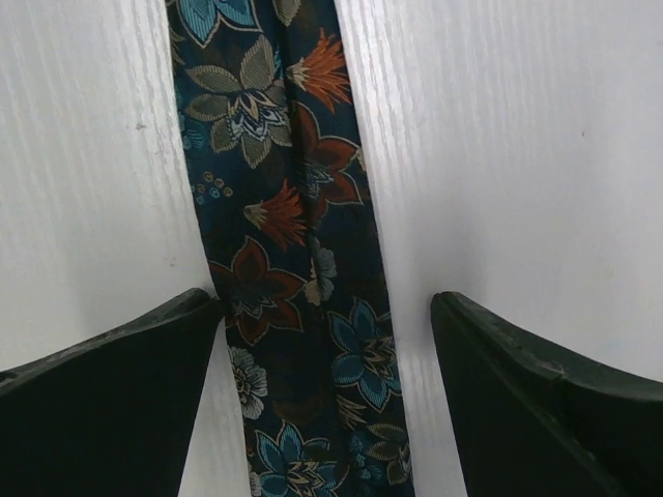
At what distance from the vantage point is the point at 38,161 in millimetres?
142

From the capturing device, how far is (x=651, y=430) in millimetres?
50

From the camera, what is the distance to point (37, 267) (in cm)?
15.0

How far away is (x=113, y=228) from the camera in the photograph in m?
0.147

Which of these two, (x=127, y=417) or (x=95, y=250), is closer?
(x=127, y=417)

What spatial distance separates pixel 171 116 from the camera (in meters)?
0.141

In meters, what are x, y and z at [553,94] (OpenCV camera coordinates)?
(0.072, -0.050, 0.143)

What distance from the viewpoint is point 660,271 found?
157 millimetres

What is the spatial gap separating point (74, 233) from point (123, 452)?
9.0 cm

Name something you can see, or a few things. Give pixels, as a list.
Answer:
- tie (278, 156)

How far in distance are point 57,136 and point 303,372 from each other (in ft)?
0.359

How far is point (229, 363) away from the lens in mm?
159

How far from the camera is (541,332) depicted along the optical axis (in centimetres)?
16.0

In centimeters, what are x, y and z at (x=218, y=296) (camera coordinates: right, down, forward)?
(-3.9, 1.6, 15.3)

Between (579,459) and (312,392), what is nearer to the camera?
(579,459)

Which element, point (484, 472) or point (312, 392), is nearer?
point (484, 472)

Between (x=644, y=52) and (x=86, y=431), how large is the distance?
18.1 cm

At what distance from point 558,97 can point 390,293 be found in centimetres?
8.4
